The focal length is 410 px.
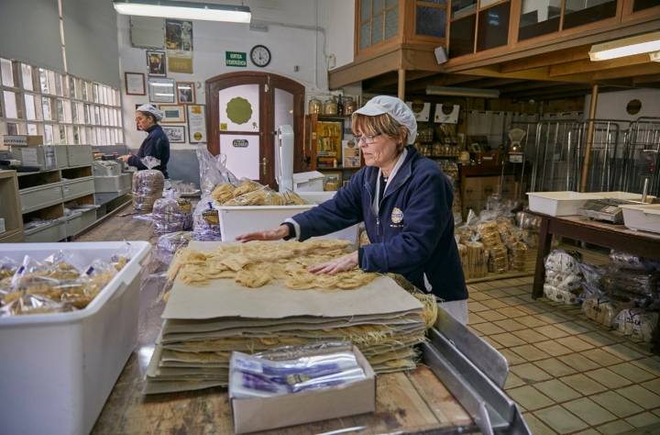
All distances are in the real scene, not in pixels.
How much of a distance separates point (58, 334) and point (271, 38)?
716 cm

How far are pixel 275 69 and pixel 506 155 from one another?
15.3ft

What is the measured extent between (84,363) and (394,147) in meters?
1.26

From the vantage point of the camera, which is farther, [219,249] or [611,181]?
[611,181]

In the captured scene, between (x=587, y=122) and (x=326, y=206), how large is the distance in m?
5.15

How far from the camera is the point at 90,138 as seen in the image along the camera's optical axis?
561 cm

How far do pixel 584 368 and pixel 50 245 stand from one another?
3.18 m

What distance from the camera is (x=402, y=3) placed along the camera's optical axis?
5031mm

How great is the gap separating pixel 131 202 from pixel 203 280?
277 centimetres

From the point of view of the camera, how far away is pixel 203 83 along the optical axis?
6.76 metres

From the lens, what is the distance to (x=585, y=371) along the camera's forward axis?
110 inches

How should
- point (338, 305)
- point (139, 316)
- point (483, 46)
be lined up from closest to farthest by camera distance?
point (338, 305), point (139, 316), point (483, 46)

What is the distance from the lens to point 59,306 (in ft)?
2.38

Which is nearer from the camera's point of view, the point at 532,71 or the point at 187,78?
the point at 532,71

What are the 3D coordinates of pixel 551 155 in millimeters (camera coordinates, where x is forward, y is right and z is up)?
(7594, 4075, 1139)

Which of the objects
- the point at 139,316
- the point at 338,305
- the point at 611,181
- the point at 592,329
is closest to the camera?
the point at 338,305

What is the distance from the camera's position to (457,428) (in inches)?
30.1

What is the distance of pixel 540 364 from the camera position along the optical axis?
2.86 m

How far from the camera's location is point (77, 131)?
528cm

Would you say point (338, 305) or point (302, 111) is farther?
point (302, 111)

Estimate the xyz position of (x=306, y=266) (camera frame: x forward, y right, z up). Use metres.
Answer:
(1.21, -0.07, -0.14)

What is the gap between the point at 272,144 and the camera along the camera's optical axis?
23.6 feet

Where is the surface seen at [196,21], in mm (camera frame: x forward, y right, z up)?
(6656, -2152, 3158)
